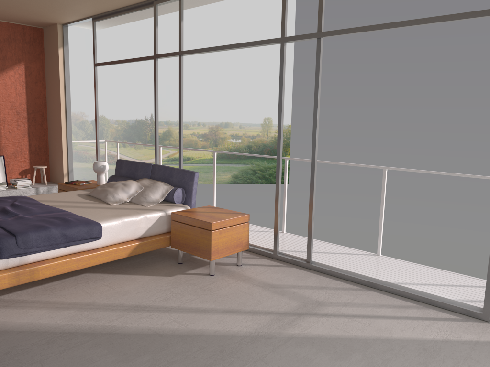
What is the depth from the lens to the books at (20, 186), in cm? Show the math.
Opposite edges: (13, 186), (31, 186)
Physical span across the view ≈ 32.2 cm
Span in the image = 31 - 13 = 18 px
Focal length ≈ 420 px
Depth = focal length * physical span / span in the image = 420 * 32.2 / 18 = 751.3 cm
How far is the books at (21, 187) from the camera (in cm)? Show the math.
Opposite edges: (10, 187), (31, 187)
Physical span across the view ≈ 37.1 cm
Span in the image = 31 - 10 = 21 px
Depth = focal length * physical span / span in the image = 420 * 37.1 / 21 = 742.0 cm
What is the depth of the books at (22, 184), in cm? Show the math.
Opposite edges: (10, 184), (31, 184)
Physical span across the view ≈ 36.5 cm
Span in the image = 31 - 10 = 21 px
Depth = focal length * physical span / span in the image = 420 * 36.5 / 21 = 730.0 cm
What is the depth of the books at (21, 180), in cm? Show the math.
Opposite edges: (9, 181), (31, 181)
Physical span across the view ≈ 38.2 cm
Span in the image = 31 - 9 = 22 px
Depth = focal length * physical span / span in the image = 420 * 38.2 / 22 = 729.3 cm
